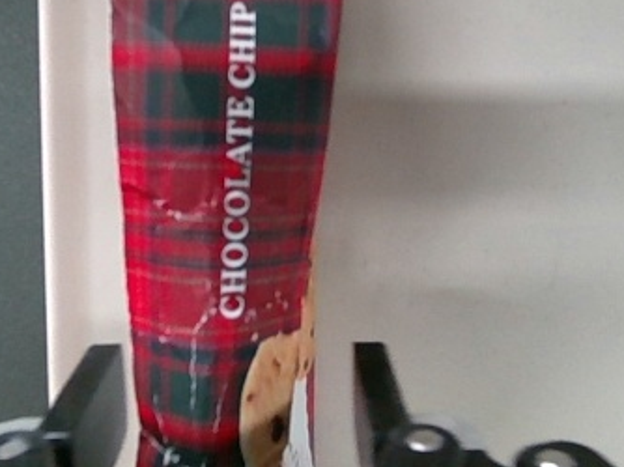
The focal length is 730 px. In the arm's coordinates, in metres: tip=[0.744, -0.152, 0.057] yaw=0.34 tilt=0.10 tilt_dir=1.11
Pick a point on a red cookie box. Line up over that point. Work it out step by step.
Red cookie box: pixel (226, 127)
Spot straight below the gripper: (229, 366)
Gap right in the image ~ 0.000 m
Gap up in the image ~ 0.057 m
Image right, in the arm's axes = (cos(yaw), sin(yaw)) = (cos(0.34), sin(0.34)) = (0.943, 0.333)
Image up, in the arm's axes = (-sin(yaw), cos(yaw)) = (-0.333, 0.943)
Move = gap right * image right + gap up * image up = 0.000 * (0.943, 0.333) + 0.057 * (-0.333, 0.943) = (-0.019, 0.054) m
Target = tip + move = (0.744, -0.152) + (-0.019, 0.054) = (0.725, -0.098) m
Distance to move = sqrt((-0.019)**2 + 0.054**2) = 0.057 m
Lined up before moving (within 0.02 m)? 0.057 >= 0.02, so no
